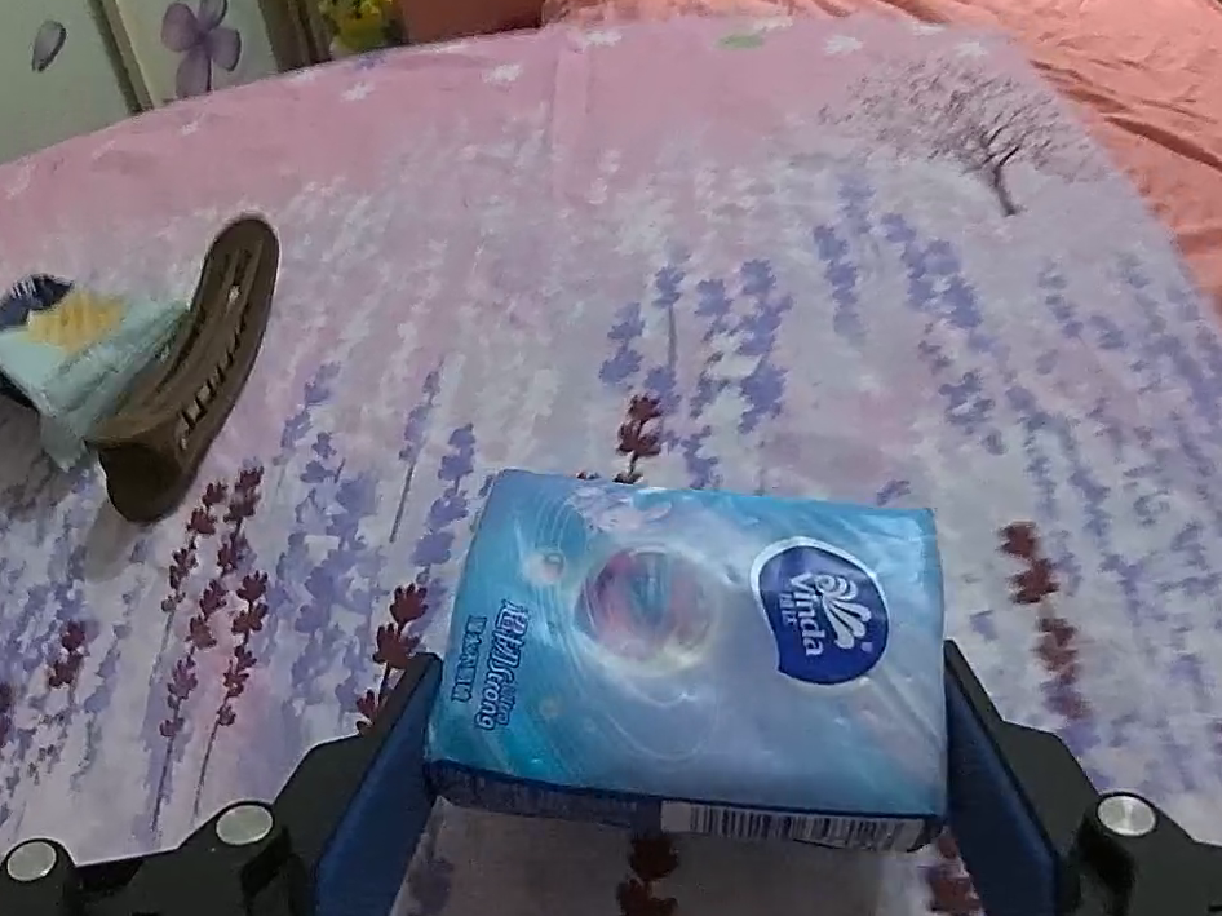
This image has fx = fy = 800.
Edge to edge, the blue tissue pack near (658, 659) spans 6.7 centimetres.
